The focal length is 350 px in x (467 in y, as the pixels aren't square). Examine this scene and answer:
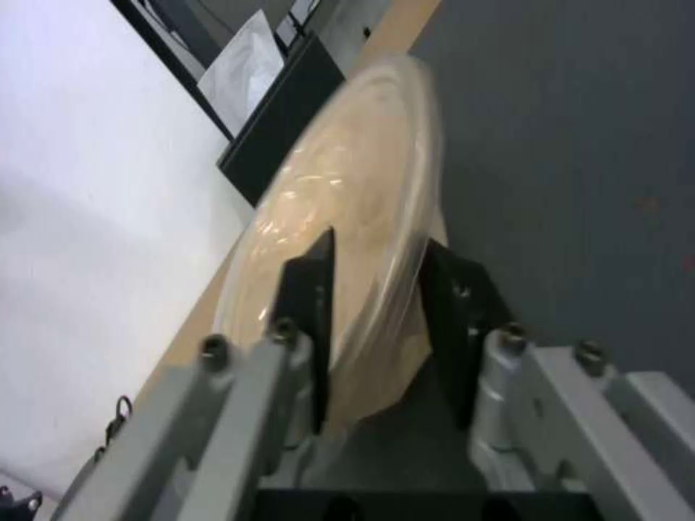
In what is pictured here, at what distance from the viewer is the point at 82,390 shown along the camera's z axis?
558 mm

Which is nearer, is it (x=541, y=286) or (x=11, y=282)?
(x=541, y=286)

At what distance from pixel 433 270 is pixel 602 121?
4.46 inches

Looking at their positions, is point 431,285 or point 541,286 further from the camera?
point 541,286

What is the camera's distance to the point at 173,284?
1.946ft

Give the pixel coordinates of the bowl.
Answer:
(347, 189)

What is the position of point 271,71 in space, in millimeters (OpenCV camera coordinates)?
(-111, -213, 516)

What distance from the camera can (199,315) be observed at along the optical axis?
0.54 meters

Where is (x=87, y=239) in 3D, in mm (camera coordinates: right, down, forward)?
(-403, -28, 539)

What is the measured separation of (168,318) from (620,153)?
0.62m

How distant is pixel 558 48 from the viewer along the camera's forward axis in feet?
0.69

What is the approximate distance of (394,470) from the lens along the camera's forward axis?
15.2 cm

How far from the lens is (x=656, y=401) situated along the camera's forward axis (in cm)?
6.7

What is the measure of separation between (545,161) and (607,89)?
3.7 cm

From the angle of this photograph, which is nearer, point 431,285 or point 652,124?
point 431,285

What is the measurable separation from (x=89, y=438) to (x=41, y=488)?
0.08 m

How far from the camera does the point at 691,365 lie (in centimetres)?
9.9

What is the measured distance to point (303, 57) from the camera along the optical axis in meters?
0.48
